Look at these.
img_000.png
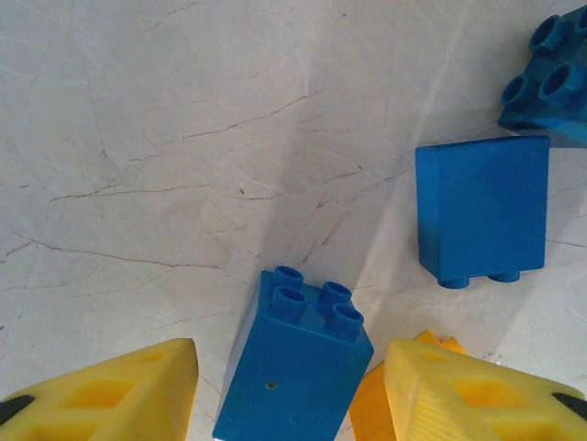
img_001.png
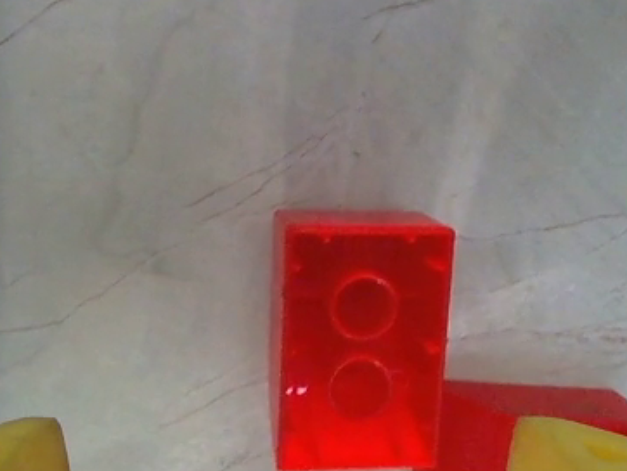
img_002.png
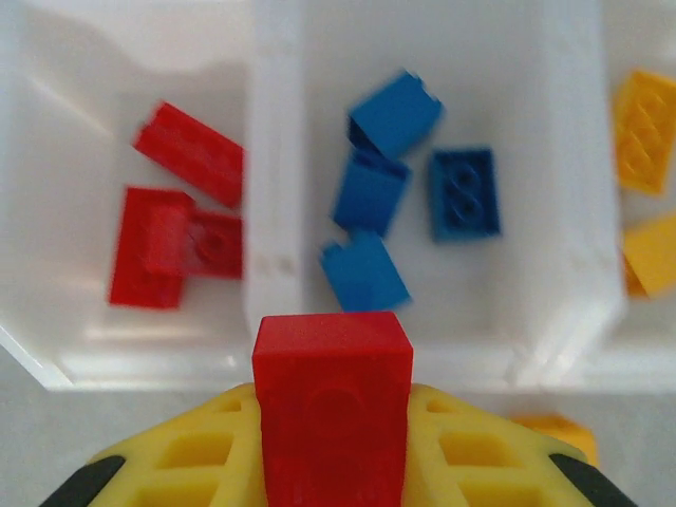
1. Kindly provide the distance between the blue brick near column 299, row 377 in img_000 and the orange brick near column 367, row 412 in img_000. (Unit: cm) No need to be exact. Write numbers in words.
four centimetres
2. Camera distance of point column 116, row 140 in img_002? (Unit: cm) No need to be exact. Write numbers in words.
twenty-five centimetres
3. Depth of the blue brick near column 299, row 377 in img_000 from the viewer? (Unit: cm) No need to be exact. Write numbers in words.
nine centimetres
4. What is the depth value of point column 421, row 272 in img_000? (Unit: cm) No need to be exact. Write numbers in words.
twelve centimetres
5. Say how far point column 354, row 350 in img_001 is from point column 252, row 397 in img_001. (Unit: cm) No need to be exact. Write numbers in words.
three centimetres
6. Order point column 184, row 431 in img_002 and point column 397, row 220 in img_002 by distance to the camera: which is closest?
point column 184, row 431 in img_002
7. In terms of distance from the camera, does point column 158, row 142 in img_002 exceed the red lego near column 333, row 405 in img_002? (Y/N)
Y
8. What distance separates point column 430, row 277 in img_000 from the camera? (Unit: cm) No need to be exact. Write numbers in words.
twelve centimetres
